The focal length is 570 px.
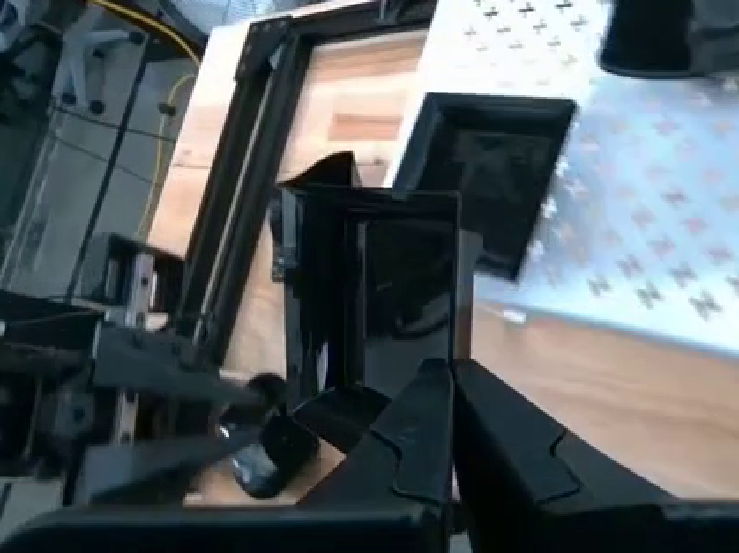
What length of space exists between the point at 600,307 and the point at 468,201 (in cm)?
6.4

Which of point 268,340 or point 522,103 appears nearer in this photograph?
point 522,103

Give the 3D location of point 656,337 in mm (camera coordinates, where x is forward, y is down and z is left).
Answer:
(168, 18, -87)

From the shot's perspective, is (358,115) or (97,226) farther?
(97,226)

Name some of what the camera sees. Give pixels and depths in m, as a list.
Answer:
- flat square plate [494,162]: 0.213 m

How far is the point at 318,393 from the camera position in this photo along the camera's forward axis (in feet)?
0.474

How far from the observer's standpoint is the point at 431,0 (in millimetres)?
436

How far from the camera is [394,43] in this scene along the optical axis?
47.1cm

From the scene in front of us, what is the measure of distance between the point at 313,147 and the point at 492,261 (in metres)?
0.331

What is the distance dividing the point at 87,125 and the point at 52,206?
47.1 centimetres

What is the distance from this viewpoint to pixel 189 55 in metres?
2.414

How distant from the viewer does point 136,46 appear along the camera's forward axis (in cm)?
291.4

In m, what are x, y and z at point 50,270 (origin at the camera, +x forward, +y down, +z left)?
(2.949, -0.030, 1.588)

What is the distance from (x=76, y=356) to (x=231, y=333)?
22.6 cm

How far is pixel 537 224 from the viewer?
0.202 m

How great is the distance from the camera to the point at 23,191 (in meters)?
3.457

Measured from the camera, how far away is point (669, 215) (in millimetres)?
173

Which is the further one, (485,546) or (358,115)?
(358,115)
